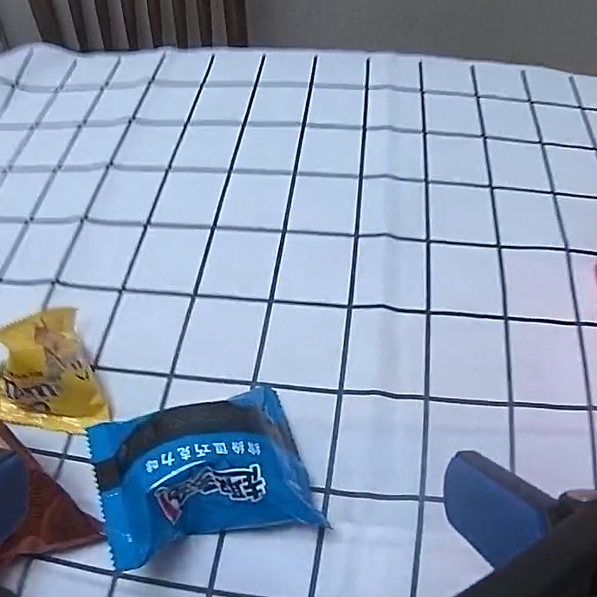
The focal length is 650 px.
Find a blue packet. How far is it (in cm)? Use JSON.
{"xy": [220, 464], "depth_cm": 21.7}
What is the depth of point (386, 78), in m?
0.417
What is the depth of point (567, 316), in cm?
28.3
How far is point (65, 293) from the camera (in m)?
0.326
